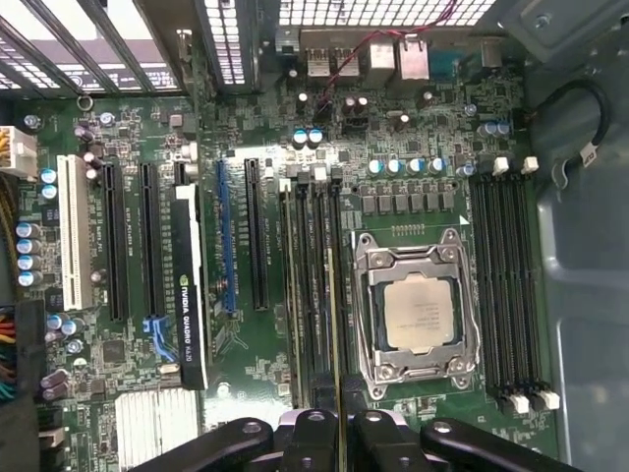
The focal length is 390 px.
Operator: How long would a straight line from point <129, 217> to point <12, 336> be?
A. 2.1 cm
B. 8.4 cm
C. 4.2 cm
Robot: B
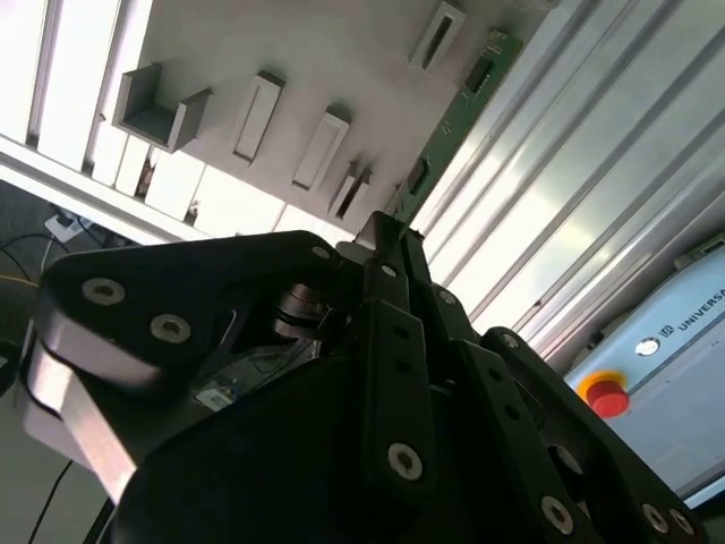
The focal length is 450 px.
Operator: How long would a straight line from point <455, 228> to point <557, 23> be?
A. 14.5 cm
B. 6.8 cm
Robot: A
